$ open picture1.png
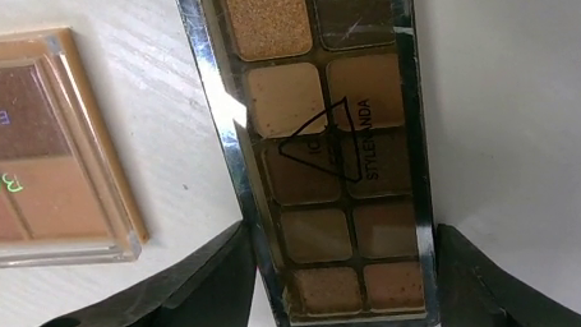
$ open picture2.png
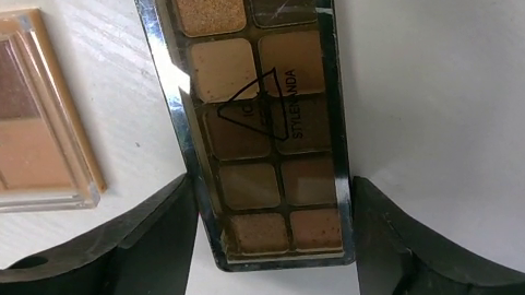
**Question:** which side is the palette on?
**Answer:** left

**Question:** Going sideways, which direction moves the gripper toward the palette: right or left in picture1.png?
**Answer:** left

